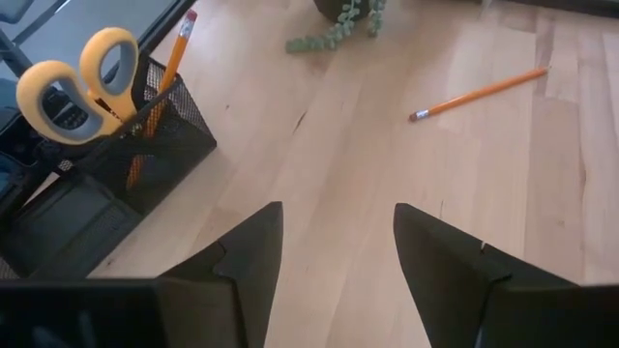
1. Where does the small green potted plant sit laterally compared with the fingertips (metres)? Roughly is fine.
0.03 m right
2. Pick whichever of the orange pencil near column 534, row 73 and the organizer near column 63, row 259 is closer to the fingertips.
the organizer
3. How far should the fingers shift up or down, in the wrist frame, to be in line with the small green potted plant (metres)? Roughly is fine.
0.10 m up
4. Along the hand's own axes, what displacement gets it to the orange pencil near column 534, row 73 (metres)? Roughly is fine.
0.25 m right; 0.04 m up; 0.29 m forward
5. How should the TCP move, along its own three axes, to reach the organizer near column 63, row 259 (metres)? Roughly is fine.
0.22 m left; 0.10 m down; 0.12 m forward
